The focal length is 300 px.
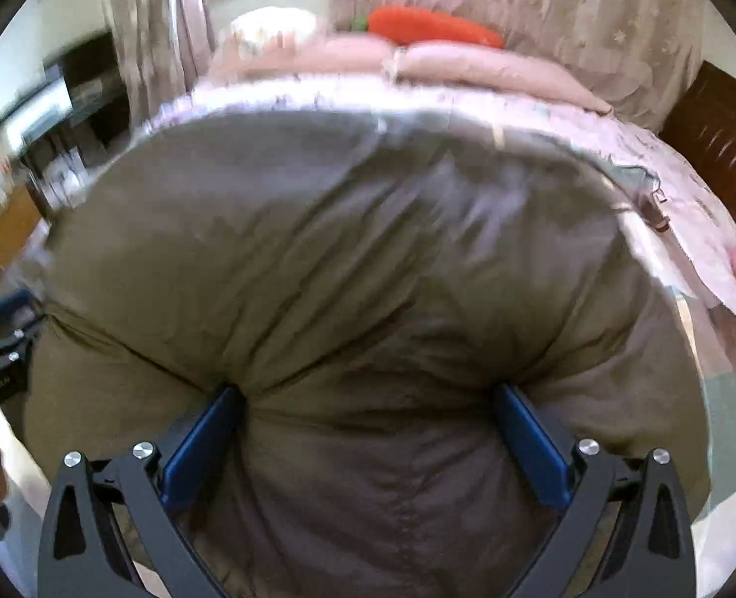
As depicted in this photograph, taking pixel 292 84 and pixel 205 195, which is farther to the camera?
pixel 292 84

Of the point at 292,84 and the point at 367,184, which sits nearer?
the point at 367,184

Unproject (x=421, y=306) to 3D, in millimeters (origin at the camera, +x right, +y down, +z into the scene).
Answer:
(17, 2, 98)

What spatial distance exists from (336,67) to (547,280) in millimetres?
914

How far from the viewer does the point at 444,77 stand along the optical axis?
622 millimetres

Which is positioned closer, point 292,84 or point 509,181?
point 509,181

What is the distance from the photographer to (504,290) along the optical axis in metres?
0.098

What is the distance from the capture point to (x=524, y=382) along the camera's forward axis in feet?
0.351

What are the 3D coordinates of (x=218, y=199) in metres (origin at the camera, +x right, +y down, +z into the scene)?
(-0.056, -0.037, 0.100)

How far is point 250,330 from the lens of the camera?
97 mm

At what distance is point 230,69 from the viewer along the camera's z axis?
71.9 cm

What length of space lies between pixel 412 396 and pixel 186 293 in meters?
0.087

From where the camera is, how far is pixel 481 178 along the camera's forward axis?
118 millimetres

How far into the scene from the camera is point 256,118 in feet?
0.407

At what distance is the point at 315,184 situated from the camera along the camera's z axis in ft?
0.342

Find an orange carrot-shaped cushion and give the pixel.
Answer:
[432, 26]

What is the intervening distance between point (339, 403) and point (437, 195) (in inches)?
3.31

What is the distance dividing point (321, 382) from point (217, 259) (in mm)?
56

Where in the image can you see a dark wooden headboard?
(718,145)
